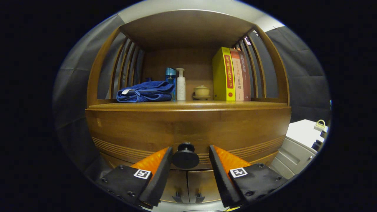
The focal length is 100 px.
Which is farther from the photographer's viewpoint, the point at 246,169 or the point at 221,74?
the point at 221,74

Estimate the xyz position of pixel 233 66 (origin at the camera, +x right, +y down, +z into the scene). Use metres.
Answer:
(0.179, -0.211, 0.341)

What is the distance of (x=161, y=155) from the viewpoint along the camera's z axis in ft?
0.38

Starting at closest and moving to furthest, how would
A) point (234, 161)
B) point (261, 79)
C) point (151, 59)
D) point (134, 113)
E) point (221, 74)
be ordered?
1. point (234, 161)
2. point (134, 113)
3. point (261, 79)
4. point (221, 74)
5. point (151, 59)

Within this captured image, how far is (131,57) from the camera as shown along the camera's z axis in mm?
336

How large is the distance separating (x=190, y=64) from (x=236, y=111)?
1.531 ft

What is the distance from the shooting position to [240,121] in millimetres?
164

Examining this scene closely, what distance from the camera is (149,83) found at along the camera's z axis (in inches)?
11.74

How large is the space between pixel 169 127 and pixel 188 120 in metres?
0.04

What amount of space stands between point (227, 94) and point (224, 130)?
0.24 meters

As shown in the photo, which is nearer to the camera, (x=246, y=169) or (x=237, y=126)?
(x=246, y=169)

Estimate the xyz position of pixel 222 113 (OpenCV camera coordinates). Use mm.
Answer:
(54, 8, 160)

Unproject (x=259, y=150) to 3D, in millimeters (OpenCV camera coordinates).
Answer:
(168, 113, 169)

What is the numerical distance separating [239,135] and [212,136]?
0.187ft

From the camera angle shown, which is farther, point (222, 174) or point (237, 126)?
point (237, 126)

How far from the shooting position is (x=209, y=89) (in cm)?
52.3

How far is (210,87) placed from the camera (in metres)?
0.52

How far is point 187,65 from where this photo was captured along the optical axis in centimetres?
50.3

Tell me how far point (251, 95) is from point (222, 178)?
15.93 inches

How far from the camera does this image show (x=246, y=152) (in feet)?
0.56

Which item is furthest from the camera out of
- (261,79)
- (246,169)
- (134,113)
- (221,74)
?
(221,74)

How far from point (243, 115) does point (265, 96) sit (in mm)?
211

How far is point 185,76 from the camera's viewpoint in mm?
510
